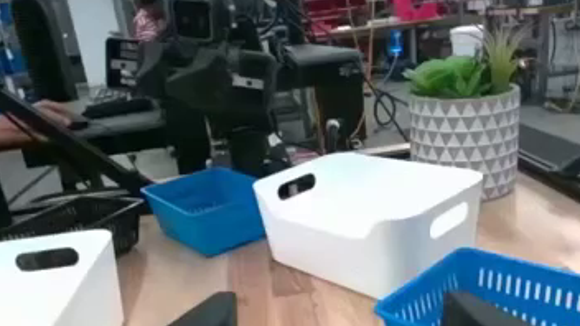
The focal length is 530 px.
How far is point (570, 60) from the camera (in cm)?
366.6
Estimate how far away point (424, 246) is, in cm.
43.2
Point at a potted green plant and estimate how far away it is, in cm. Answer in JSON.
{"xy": [462, 89], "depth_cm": 63.7}
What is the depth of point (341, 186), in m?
0.630
